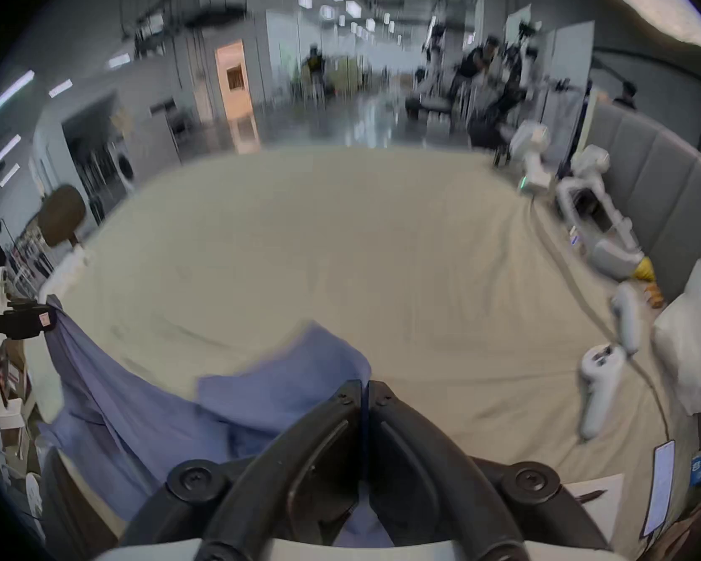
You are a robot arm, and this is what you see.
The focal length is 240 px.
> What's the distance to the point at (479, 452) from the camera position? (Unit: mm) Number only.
169
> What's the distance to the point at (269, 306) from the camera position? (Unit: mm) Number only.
306
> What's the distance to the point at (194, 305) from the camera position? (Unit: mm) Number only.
314
